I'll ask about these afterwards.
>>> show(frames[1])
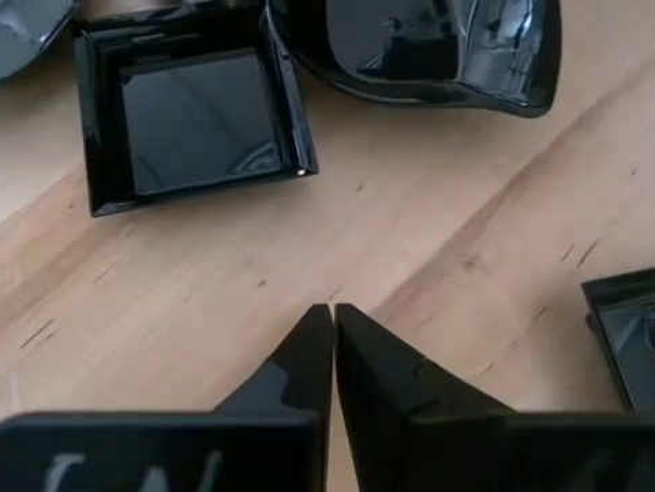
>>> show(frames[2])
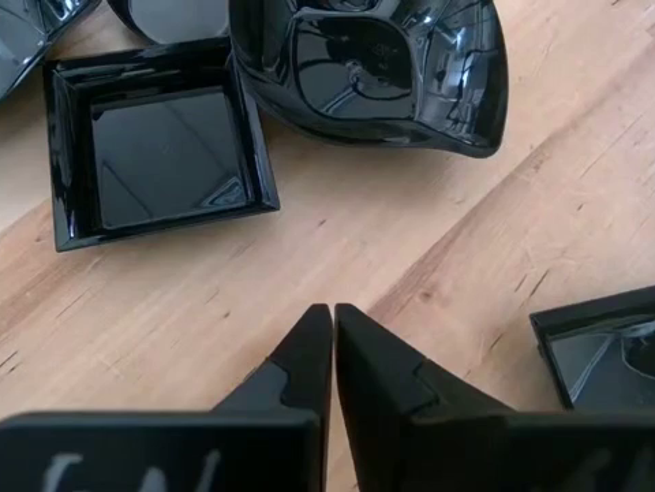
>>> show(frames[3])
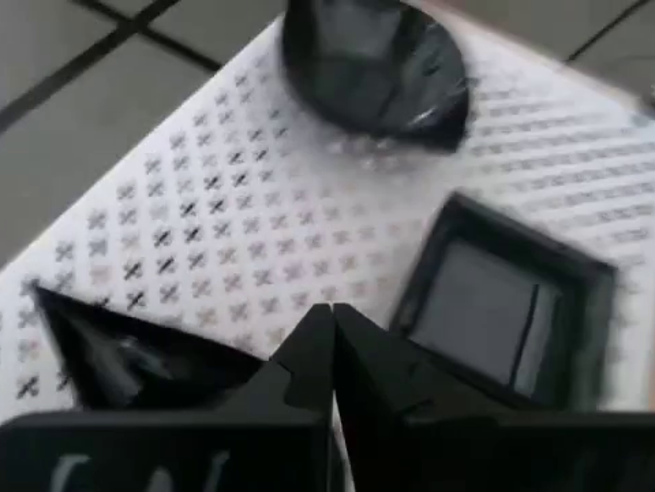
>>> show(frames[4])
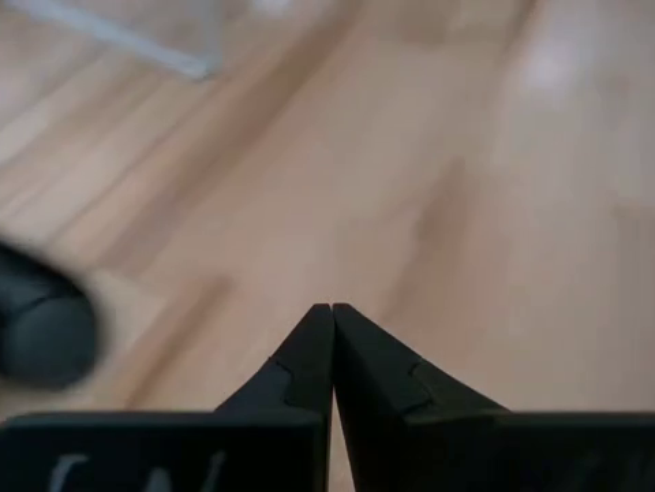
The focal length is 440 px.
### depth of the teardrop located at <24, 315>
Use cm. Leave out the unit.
18.4

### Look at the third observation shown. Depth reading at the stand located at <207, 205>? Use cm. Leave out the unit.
16.2

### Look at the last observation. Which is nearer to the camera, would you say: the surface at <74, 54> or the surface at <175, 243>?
surface at <175, 243>

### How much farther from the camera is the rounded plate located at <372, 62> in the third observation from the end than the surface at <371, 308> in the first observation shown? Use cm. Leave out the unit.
2.9

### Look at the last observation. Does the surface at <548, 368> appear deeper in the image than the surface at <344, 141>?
Nope.

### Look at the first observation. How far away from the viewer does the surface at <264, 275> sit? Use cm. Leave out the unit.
12.9

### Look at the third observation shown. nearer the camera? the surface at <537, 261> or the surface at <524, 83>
surface at <537, 261>

